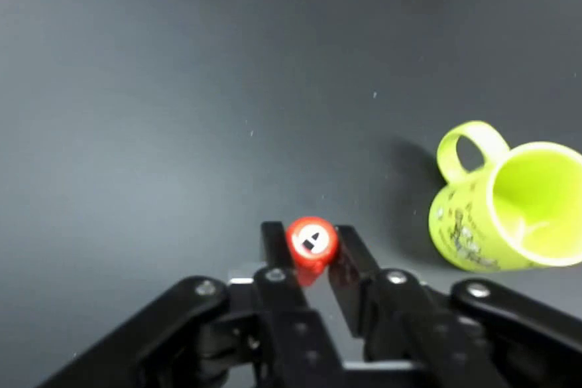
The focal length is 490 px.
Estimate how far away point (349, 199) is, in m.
0.429
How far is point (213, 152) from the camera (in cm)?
43.5
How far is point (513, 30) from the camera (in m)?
0.469
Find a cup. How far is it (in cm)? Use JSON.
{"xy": [522, 210], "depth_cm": 40.2}
